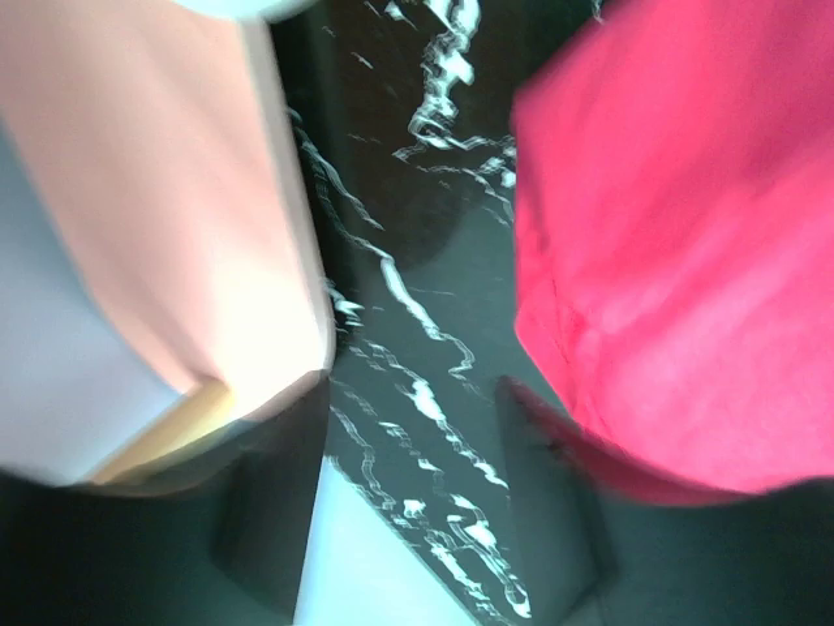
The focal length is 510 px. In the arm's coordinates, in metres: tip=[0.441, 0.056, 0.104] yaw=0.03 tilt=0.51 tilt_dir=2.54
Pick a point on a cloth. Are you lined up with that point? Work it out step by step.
Cloth: at (675, 133)
Spot straight below the gripper: (502, 259)
Gap right in the image ≈ 0.054 m
Gap up in the image ≈ 0.058 m
Image right, in the arm's axes = (cos(yaw), sin(yaw)) = (cos(0.03), sin(0.03)) = (1.000, 0.030)
Image up, in the arm's axes = (-sin(yaw), cos(yaw)) = (-0.030, 1.000)
Move = gap right × image right + gap up × image up = 0.054 × (1.000, 0.030) + 0.058 × (-0.030, 1.000) = (0.052, 0.060) m
Target = tip + move = (0.441, 0.056) + (0.052, 0.060) = (0.493, 0.116) m
Distance to move = √(0.052² + 0.060²) = 0.079 m
Lined up (within 0.02 m)? 0.079 ≥ 0.02, so no
